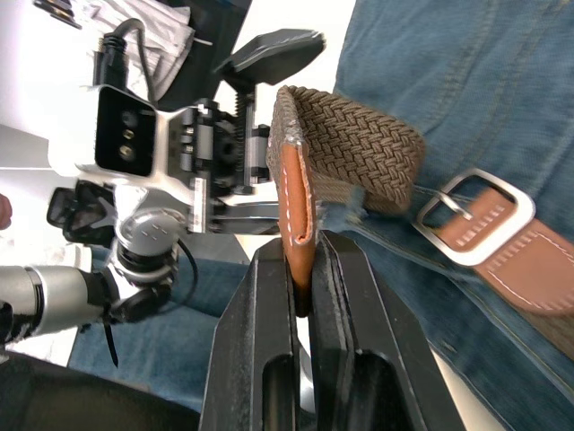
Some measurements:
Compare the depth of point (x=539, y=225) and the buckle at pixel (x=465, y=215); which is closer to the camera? Point (x=539, y=225).
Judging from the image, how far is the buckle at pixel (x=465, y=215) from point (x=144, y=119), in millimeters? Roughly 171 millimeters.
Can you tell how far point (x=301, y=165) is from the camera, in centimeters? Roughly 7.9 centimeters.
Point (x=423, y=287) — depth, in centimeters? Roughly 18.9 centimeters.
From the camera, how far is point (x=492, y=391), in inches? Roughly 6.0 inches.
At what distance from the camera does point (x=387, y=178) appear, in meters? Roughly 0.142 meters.
